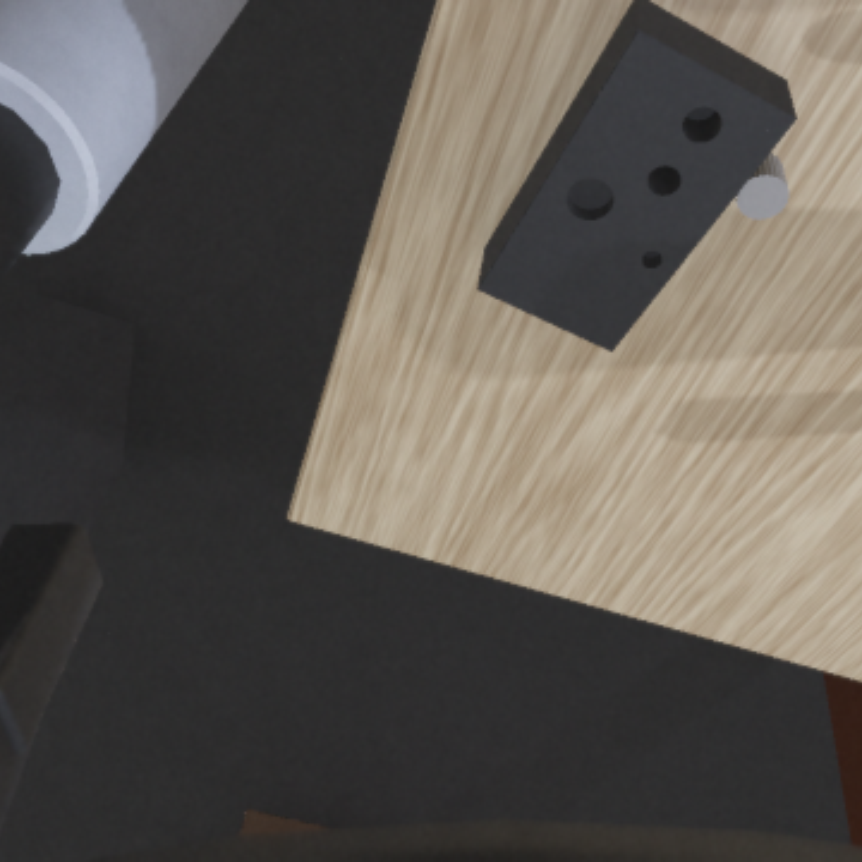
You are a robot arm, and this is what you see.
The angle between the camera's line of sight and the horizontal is 45°.
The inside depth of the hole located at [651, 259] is 0.7 cm.
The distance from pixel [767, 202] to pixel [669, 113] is 5.9 cm.
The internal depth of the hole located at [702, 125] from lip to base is 1.7 cm.
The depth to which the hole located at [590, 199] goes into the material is 0.8 cm.
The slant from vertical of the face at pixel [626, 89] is 90°.
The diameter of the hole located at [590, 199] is 1.7 cm.
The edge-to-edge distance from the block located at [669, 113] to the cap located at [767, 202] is 0.4 cm.
